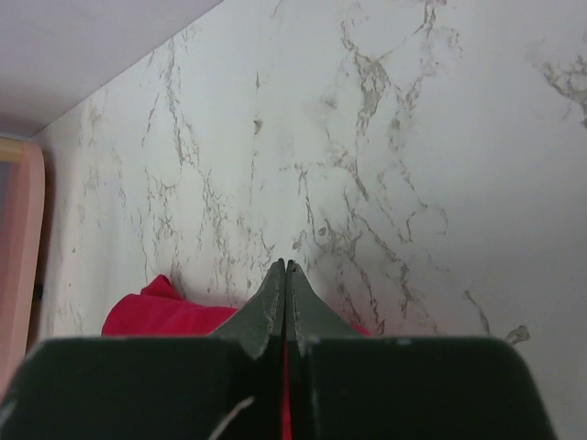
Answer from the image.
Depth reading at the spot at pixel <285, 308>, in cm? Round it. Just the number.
10

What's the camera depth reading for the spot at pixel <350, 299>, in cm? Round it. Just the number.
14

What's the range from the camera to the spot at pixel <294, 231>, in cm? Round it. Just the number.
17

